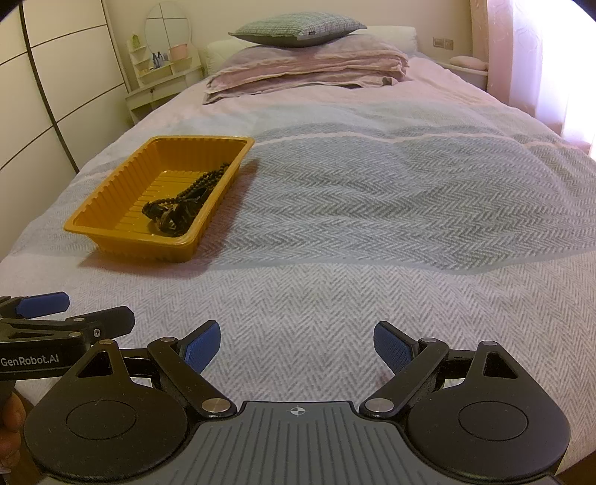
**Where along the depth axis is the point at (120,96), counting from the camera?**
Roughly 64.7 in.

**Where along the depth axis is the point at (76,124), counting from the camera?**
Roughly 50.9 in.

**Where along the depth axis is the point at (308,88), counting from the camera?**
Roughly 32.1 in.

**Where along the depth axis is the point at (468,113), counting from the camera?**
Roughly 19.7 in.

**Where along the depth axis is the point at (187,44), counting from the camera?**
Roughly 59.6 in.

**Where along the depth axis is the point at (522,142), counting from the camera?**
Roughly 16.0 in.

